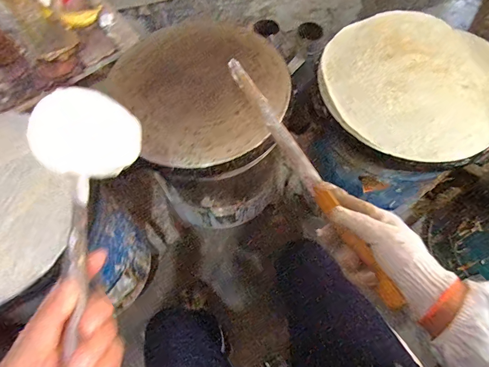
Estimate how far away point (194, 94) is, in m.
0.70
